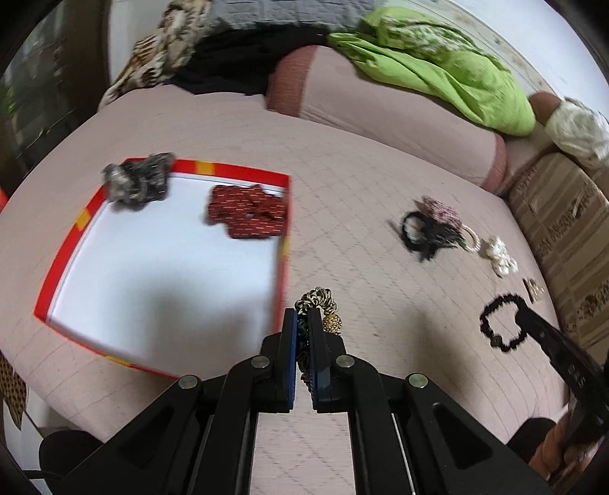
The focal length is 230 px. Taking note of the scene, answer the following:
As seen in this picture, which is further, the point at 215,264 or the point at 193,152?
the point at 193,152

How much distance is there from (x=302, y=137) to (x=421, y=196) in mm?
277

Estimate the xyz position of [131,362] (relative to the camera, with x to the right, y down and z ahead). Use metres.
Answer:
(-0.154, 0.096, 0.150)

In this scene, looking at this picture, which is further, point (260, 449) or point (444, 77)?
point (444, 77)

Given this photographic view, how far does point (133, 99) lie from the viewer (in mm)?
443

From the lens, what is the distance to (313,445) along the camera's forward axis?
15.3 centimetres

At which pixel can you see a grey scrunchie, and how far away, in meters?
(137, 183), 0.220 meters

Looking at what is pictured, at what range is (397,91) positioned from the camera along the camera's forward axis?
475mm

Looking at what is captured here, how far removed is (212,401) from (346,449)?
169mm

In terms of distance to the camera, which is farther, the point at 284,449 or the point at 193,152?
the point at 193,152

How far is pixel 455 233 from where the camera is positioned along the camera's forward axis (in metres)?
0.324

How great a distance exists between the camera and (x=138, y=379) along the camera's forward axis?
147 millimetres

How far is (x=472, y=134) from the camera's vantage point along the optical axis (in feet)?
1.650

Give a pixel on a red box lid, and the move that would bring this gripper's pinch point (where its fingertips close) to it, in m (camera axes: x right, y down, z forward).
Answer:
(284, 244), offset (-0.020, -0.046, 0.112)

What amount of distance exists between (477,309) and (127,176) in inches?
20.59

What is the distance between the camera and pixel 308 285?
0.821 feet

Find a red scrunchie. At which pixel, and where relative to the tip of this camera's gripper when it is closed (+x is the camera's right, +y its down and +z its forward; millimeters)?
[247,215], offset (-61, -78, 121)

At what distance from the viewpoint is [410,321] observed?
249 millimetres

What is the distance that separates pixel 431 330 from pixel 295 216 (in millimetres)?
231

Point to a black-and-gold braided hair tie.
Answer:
[318,301]

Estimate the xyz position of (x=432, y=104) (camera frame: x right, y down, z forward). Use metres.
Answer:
(0.363, -0.423, 0.482)
